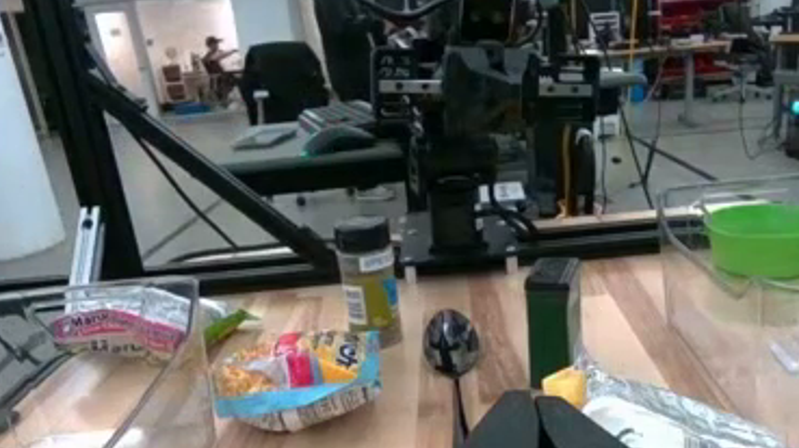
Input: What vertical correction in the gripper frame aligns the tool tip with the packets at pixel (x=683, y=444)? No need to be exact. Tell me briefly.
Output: Shift 5 inches down.
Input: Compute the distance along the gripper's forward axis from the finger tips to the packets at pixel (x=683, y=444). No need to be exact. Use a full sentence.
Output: Projected onto the approach axis, the distance from the fingertips to the packets at pixel (x=683, y=444) comes to 7 inches.
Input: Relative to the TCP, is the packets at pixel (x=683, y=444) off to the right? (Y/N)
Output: Y.
